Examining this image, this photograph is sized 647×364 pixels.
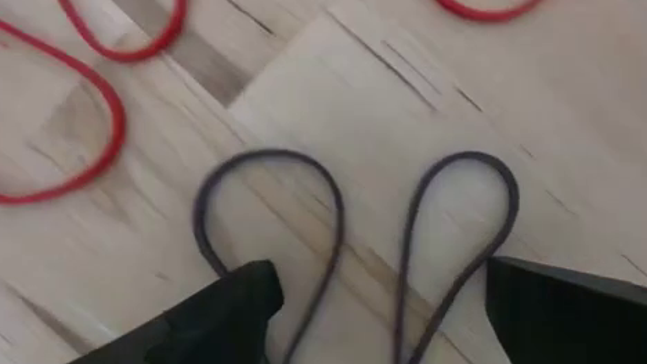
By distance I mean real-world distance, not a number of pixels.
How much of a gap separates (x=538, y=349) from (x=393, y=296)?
3.8 cm

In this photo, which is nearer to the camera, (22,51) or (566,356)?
(566,356)

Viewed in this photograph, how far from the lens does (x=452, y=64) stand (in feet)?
0.360

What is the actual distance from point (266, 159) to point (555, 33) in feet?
0.252

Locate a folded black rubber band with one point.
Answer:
[339,240]

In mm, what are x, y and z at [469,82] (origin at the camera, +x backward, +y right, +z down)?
(-109, 36, -24)

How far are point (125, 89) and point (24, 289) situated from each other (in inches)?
2.24

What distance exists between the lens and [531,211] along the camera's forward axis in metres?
0.109

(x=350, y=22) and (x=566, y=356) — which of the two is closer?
(x=566, y=356)

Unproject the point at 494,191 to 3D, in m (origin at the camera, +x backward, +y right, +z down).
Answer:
(-0.109, 0.042, 0.002)

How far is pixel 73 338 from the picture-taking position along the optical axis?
112 millimetres

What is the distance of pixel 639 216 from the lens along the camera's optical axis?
107 mm

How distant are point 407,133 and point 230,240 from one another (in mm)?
51

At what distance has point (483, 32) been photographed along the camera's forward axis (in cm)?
10.9

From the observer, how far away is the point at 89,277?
112 mm

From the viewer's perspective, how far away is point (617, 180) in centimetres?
10.8

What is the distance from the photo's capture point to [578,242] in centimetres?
10.8
